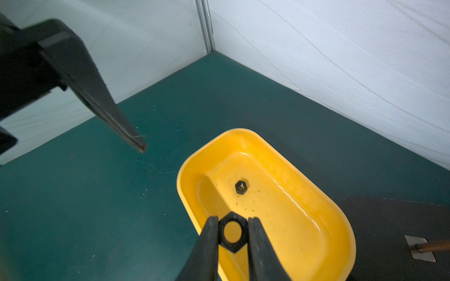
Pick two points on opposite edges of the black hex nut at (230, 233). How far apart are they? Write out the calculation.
Real span ≈ 1.7 cm
Opposite edges: (220, 244), (246, 219)
Span in pixels = √((246 − 220)² + (244 − 219)²) = 36 px
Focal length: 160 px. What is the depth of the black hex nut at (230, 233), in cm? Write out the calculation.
Depth = focal length × real span / span in pixels = 160 × 1.7 / 36 = 7.6 cm
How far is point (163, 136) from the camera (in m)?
0.417
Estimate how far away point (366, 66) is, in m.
0.306
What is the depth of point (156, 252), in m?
0.261
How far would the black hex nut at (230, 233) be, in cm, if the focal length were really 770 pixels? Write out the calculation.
Depth = focal length × real span / span in pixels = 770 × 1.7 / 36 = 36.4 cm
